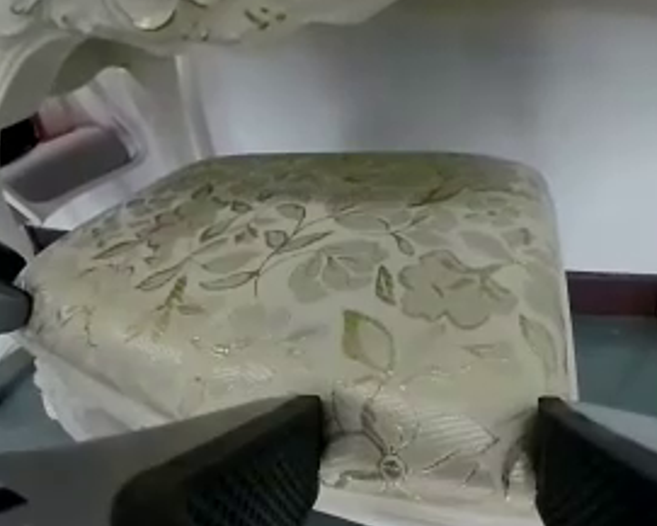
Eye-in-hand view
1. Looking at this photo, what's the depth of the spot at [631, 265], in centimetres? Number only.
51.1
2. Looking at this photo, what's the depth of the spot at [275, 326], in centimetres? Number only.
11.8
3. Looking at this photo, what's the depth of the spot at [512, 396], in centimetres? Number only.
8.6
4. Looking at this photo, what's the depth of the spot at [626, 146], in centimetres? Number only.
41.0
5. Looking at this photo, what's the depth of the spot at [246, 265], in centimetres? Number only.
13.6
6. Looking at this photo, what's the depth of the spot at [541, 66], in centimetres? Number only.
40.6
